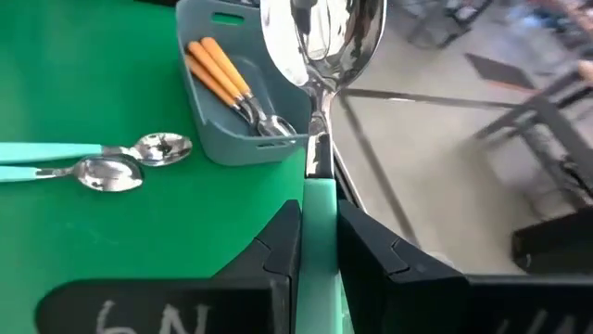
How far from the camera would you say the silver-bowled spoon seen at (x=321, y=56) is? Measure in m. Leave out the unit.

0.130

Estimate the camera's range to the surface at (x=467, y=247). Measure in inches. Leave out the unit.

70.7

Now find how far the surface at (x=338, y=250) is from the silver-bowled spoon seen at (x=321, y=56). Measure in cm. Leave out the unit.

8.2

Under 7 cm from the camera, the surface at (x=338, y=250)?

no

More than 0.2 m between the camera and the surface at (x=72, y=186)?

yes

